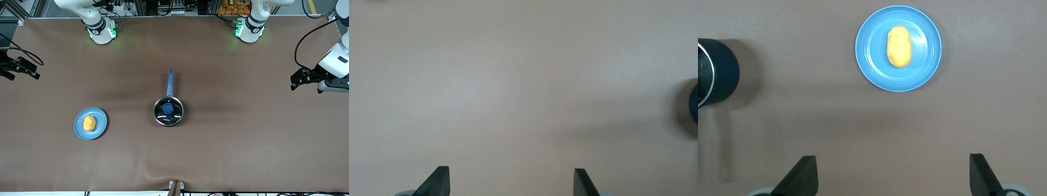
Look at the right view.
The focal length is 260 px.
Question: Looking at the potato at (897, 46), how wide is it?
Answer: 0.052 meters.

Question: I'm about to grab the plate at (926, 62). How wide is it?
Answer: 0.200 meters.

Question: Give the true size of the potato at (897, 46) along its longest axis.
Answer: 0.093 meters.

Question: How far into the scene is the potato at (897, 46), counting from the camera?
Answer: 0.558 meters.

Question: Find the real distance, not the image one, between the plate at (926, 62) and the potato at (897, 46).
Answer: 0.083 meters.

